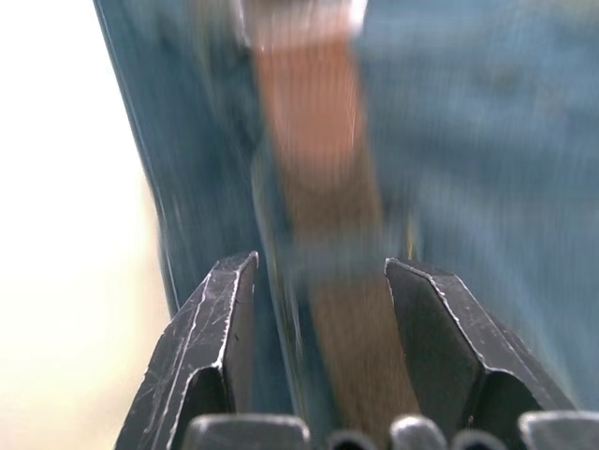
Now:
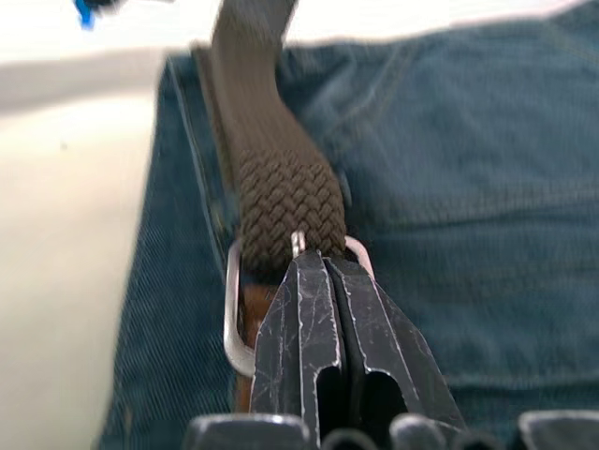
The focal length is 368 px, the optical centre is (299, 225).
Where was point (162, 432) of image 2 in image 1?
[212, 222]
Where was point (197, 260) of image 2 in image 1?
[190, 114]
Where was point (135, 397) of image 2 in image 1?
[180, 209]
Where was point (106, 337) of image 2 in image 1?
[132, 183]
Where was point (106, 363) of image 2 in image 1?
[142, 199]
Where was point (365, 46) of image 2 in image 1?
out of view
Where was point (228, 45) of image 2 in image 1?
out of view
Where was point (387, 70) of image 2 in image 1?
out of view
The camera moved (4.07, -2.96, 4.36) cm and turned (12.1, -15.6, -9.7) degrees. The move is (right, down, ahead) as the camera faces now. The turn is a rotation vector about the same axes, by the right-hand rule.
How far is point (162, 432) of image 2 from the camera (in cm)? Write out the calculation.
Same point in image 1: (212, 222)
Lens distortion: small
Corrected for the turn = (212, 222) rotated by (-12.1, 15.6, 9.7) degrees = (308, 294)
Parallax in x = 308 - 162 = 146 px
Pixels from centre = 308 - 299 = 9 px
Depth = (focal length * move right - pixels from centre * move ahead) / parallax = (368 * 4.07 - 9 * 4.36) / 146 = (1497.76 - 39.24) / 146 = 1458.52 / 146 = 10.0 cm
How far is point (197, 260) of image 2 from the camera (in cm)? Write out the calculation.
Same point in image 1: (190, 114)
Lens distortion: small
Corrected for the turn = (190, 114) rotated by (-12.1, 15.6, 9.7) degrees = (308, 190)
Parallax in x = 308 - 197 = 111 px
Pixels from centre = 308 - 299 = 9 px
Depth = (focal length * move right - pixels from centre * move ahead) / parallax = (368 * 4.07 - 9 * 4.36) / 111 = (1497.76 - 39.24) / 111 = 1458.52 / 111 = 13.1 cm
